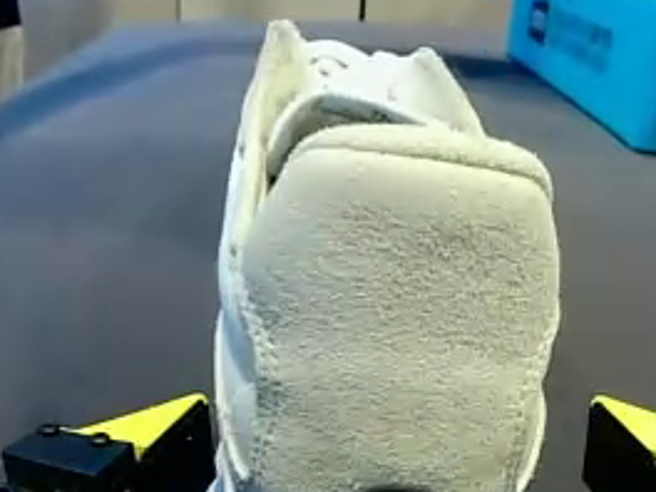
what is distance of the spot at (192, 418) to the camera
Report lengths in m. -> about 0.118 meters
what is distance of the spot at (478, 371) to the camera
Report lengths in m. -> about 0.068 meters
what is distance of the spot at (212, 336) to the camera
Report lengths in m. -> about 0.210 meters
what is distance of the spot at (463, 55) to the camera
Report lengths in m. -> about 0.652 meters
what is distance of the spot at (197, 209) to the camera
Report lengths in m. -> about 0.297 meters
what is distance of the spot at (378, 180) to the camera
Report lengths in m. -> about 0.065 meters
